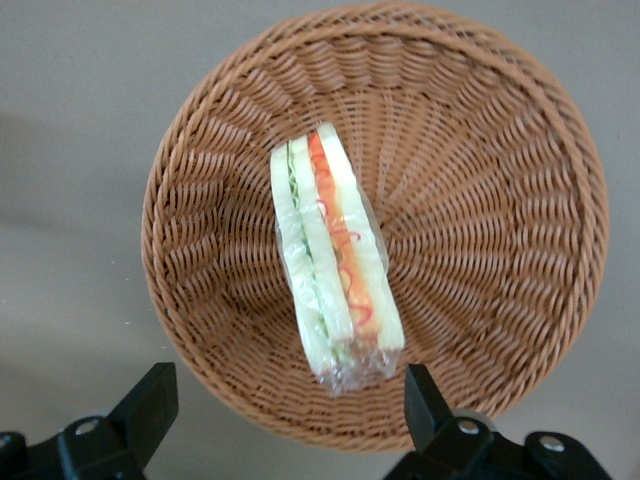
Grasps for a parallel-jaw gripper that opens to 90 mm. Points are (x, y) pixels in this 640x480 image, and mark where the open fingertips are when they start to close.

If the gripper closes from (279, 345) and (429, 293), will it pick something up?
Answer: Yes

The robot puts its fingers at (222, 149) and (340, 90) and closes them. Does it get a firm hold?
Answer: No

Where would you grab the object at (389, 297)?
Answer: [[282, 309], [406, 263]]

